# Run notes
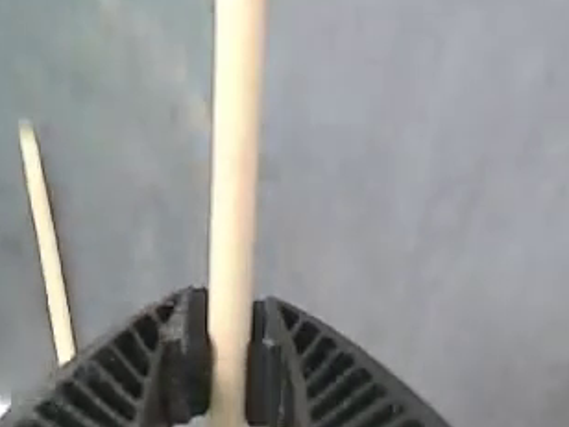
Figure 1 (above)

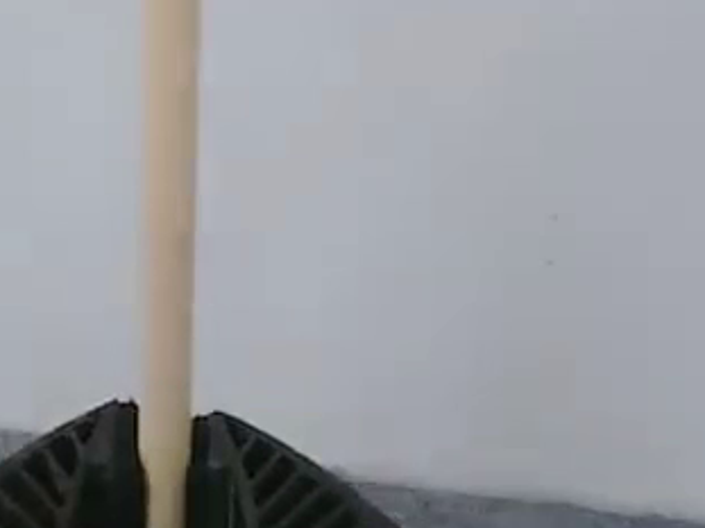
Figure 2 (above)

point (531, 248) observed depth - 0.431 m.
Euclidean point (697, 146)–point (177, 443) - 0.329 m.
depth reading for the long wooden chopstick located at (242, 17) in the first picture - 0.102 m.
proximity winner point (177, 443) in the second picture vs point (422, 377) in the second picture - Point (177, 443) in the second picture.
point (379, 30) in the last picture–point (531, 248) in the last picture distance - 0.113 m.
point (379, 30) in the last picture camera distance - 0.384 m.
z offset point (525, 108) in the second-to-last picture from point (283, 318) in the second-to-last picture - 0.154 m.
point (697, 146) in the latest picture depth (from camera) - 0.404 m.
